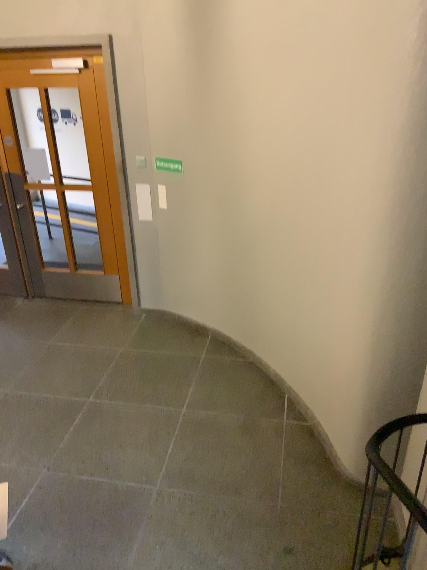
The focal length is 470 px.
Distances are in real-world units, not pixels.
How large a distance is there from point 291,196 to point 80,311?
270 cm

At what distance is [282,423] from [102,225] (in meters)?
2.49

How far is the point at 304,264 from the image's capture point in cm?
300

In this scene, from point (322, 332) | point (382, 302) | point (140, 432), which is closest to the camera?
point (382, 302)

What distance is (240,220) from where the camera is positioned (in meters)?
3.57

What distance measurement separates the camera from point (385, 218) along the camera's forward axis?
7.09ft

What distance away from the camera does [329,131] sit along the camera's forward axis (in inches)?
98.1

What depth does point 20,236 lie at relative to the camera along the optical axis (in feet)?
15.5

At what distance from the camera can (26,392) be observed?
11.9ft

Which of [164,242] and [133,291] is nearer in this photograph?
[164,242]

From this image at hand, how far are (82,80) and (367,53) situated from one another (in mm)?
2722

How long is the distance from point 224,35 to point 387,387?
2.46 m

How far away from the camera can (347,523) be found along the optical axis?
8.35 feet

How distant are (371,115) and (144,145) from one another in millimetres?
2327

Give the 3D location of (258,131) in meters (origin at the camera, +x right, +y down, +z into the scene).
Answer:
(0.30, -0.98, 3.14)

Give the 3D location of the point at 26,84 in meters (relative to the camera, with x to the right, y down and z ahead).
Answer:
(-1.63, -1.70, 4.14)

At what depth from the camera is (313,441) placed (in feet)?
10.1

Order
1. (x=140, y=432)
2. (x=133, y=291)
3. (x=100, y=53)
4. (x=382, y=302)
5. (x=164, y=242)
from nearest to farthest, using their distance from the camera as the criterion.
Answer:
(x=382, y=302), (x=140, y=432), (x=100, y=53), (x=164, y=242), (x=133, y=291)

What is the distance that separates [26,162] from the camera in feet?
14.7

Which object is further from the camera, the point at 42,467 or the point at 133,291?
the point at 133,291

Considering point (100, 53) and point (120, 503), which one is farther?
point (100, 53)

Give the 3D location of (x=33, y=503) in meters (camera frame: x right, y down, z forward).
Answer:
(-1.03, 1.29, 2.71)

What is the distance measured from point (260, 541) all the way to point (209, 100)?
288 cm
